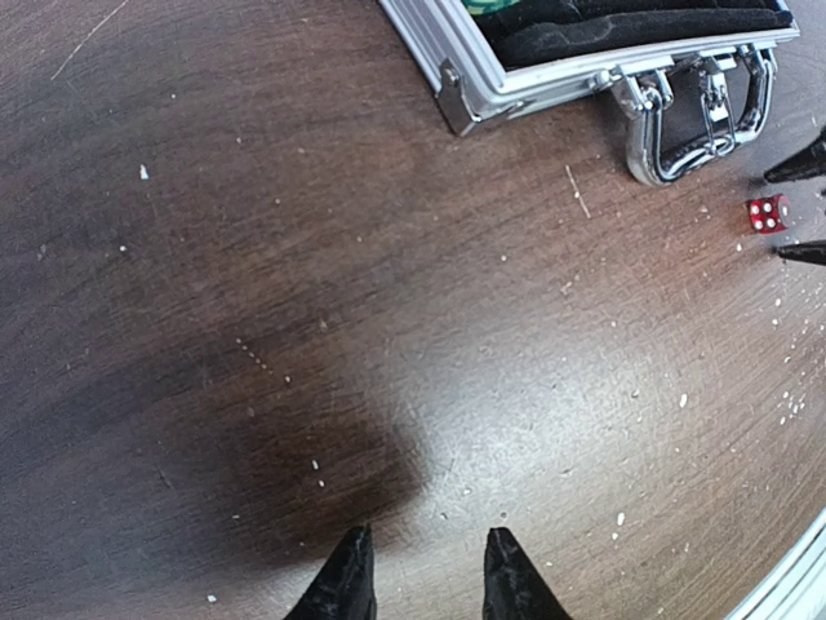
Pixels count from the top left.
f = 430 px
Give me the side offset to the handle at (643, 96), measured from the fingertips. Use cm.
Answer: For the handle at (643, 96): 6.3 centimetres right.
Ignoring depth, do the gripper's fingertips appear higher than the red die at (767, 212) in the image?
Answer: No.
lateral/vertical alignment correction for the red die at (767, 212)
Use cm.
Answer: 14.8 centimetres right and 7.1 centimetres up.
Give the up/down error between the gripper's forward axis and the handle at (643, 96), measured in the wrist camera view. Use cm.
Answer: Shift 10.4 centimetres up to line up.
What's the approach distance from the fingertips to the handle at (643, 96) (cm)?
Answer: Around 6.0 centimetres forward.
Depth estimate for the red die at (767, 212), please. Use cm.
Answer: About 14.5 centimetres.
